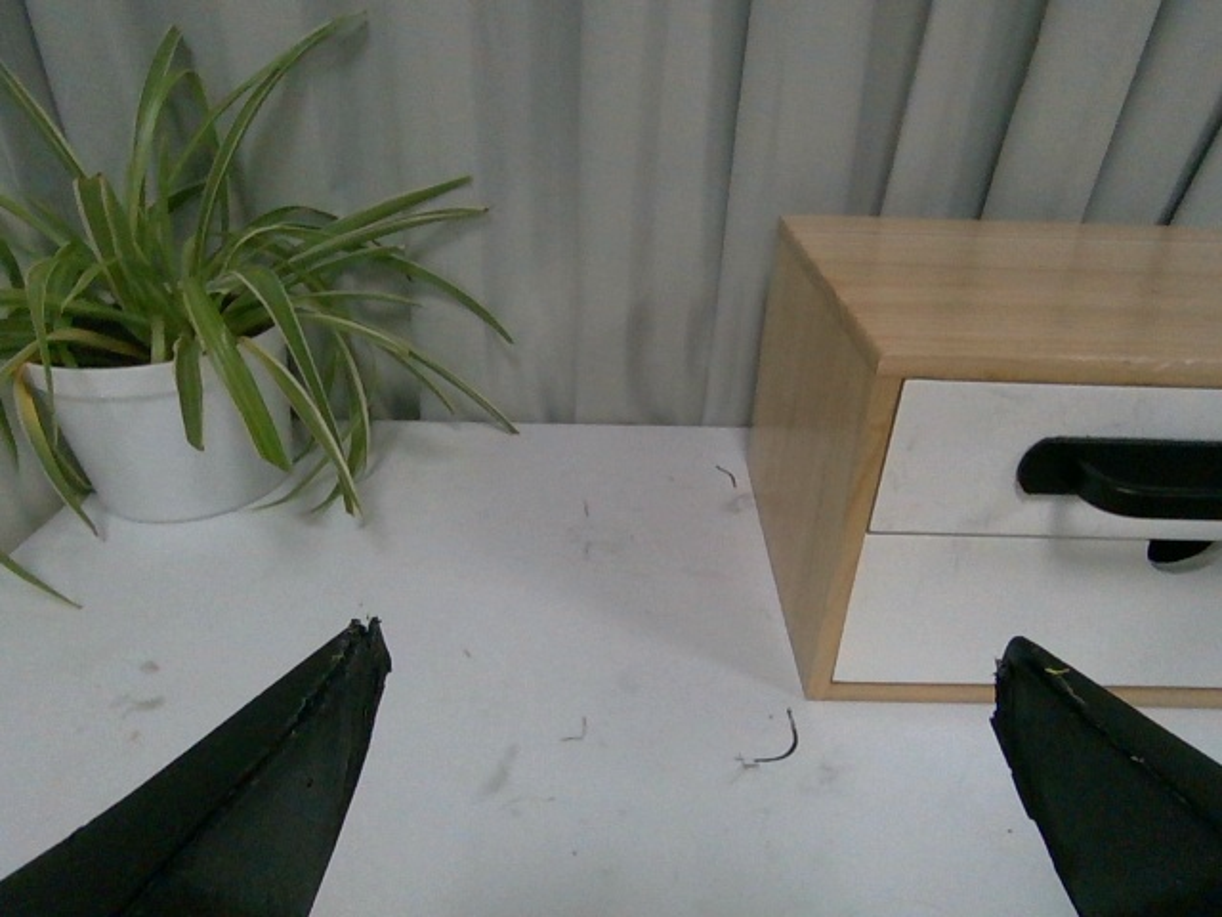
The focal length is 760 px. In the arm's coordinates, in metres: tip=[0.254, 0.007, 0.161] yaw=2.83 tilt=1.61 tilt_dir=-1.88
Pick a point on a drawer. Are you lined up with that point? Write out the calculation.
Drawer: pixel (967, 455)
Spot straight below the gripper: below the image
Gap right in the image ≈ 0.155 m
Gap up in the image ≈ 0.225 m
Image right, in the arm's axes = (cos(yaw), sin(yaw)) = (cos(2.83), sin(2.83)) = (-0.952, 0.307)
Image up, in the arm's axes = (-sin(yaw), cos(yaw)) = (-0.307, -0.952)
Move = gap right × image right + gap up × image up = 0.155 × (-0.952, 0.307) + 0.225 × (-0.307, -0.952) = (-0.217, -0.167) m
Goal = tip + move = (0.254, 0.007) + (-0.217, -0.167) = (0.037, -0.160) m
Length of the move = √((-0.217)² + (-0.167)²) = 0.274 m
Lined up (within 0.02 m)? 0.274 ≥ 0.02, so no
